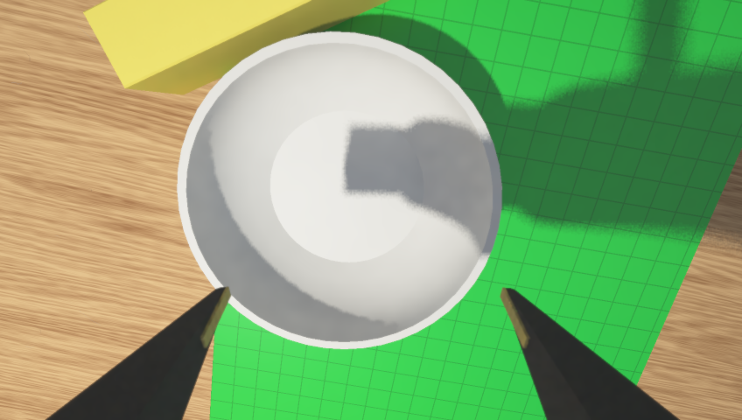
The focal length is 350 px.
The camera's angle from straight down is 15 deg.
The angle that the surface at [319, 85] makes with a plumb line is 48 deg.
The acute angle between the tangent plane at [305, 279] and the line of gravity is 48 deg.
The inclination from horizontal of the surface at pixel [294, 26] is 90 deg.
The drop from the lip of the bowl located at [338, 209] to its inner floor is 41 mm.
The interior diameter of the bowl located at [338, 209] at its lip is 140 mm.
